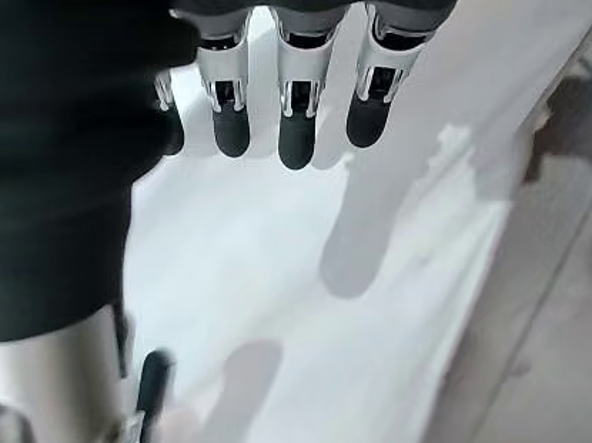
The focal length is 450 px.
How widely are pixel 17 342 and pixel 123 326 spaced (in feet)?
0.067

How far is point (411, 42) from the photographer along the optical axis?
0.442 ft

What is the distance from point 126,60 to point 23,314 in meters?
0.037

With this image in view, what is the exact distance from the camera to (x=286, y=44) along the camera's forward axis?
0.157 metres

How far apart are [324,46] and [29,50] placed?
0.417 ft

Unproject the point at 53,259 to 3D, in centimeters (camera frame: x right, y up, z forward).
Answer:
(-3.3, -0.5, 5.7)

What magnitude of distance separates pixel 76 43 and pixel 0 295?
0.035 meters

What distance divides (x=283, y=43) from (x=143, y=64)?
112 mm

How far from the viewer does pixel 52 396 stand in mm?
70

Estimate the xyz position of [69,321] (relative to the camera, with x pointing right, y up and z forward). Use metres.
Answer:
(-0.034, -0.015, 0.064)

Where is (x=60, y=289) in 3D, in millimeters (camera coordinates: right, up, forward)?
(-34, -10, 60)

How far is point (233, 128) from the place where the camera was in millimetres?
202

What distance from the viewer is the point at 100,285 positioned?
6.6cm

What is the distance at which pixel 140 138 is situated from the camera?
0.058m

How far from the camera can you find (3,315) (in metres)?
0.058

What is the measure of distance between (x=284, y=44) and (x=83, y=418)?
13.0 cm

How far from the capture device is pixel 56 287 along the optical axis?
0.195ft

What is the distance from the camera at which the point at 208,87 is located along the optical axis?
0.191 meters
